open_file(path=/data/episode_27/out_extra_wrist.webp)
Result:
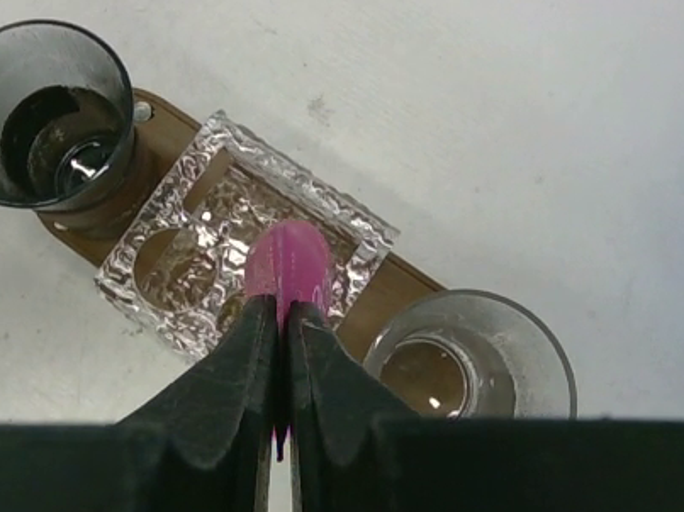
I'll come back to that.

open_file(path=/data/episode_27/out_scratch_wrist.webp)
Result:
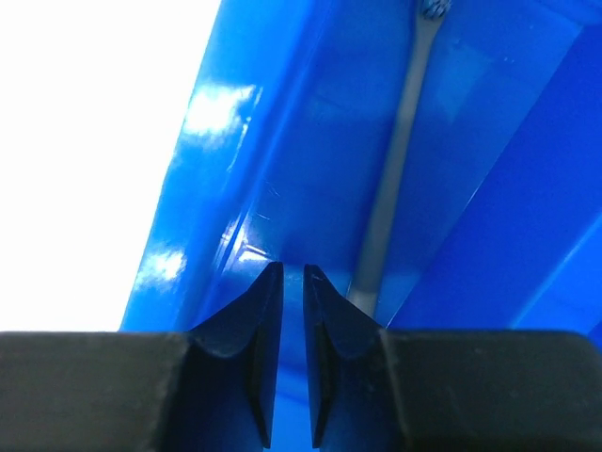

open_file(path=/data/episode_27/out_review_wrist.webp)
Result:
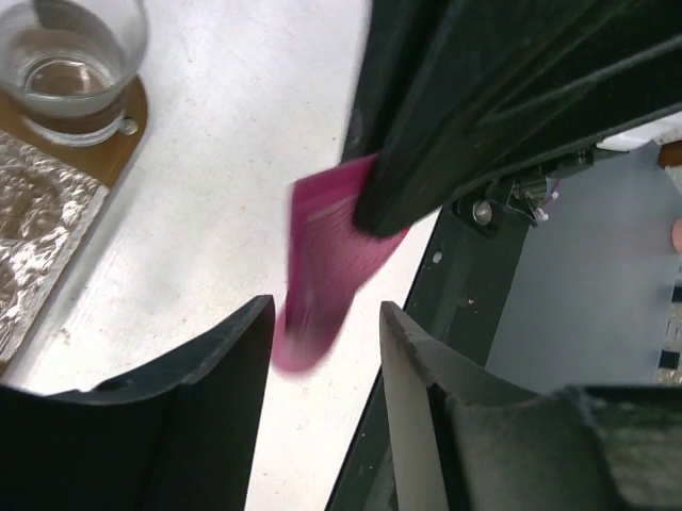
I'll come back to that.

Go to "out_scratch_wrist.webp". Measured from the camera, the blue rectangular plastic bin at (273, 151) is 135 millimetres away.
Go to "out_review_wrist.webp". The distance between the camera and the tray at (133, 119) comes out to 303 millimetres.
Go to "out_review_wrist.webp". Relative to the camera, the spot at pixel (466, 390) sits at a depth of 72 millimetres.
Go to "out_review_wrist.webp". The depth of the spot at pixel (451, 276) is 472 millimetres.
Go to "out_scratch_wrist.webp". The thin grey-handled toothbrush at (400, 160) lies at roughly 137 millimetres from the camera.
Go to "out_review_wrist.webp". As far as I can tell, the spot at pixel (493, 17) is 51 millimetres from the camera.
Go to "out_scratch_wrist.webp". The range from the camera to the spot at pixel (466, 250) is 138 millimetres.
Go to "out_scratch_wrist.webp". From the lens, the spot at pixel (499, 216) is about 128 millimetres away.
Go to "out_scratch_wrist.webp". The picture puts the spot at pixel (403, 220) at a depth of 149 millimetres.
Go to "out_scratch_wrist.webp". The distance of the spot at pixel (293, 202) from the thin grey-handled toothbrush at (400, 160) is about 43 millimetres.
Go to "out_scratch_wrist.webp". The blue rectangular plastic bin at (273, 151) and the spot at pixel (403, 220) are 59 millimetres apart.
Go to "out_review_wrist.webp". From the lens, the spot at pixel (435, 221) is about 465 millimetres away.
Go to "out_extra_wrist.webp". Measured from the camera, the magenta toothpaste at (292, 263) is 137 millimetres away.
